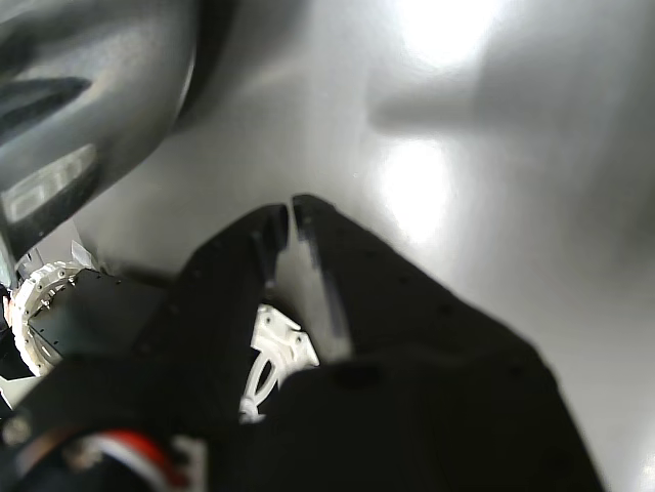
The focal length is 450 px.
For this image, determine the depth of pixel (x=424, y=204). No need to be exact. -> The depth is 0.14 m.
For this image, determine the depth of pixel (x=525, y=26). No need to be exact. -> The depth is 0.09 m.
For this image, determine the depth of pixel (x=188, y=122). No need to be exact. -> The depth is 0.18 m.
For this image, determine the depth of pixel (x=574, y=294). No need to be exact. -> The depth is 0.13 m.
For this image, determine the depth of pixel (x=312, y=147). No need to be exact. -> The depth is 0.15 m.
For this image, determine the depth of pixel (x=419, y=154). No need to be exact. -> The depth is 0.13 m.
